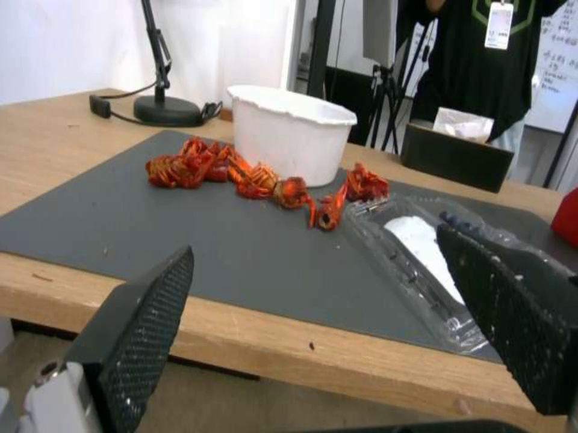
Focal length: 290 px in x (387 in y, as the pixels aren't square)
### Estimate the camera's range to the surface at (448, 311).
28.2 cm

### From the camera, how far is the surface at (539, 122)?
260.1 cm

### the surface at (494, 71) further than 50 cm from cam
yes

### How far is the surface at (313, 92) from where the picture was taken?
93.7 cm

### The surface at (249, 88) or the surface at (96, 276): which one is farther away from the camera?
the surface at (249, 88)

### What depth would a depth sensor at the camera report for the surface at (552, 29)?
233.7 cm

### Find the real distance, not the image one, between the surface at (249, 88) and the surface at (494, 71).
95.1 cm

